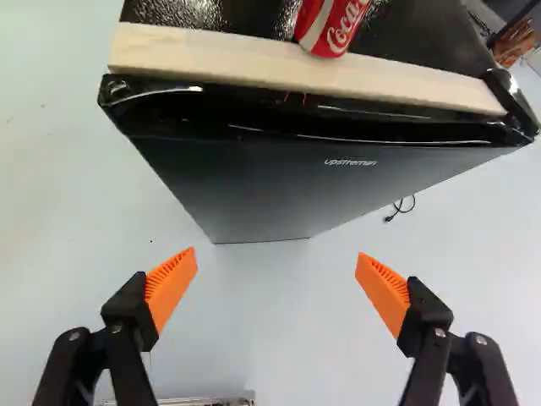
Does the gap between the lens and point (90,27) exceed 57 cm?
Yes
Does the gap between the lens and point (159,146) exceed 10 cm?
Yes
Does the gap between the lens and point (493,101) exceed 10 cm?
Yes
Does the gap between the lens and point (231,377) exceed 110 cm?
No
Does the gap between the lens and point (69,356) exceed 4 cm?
Yes
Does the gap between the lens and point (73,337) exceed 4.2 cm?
Yes
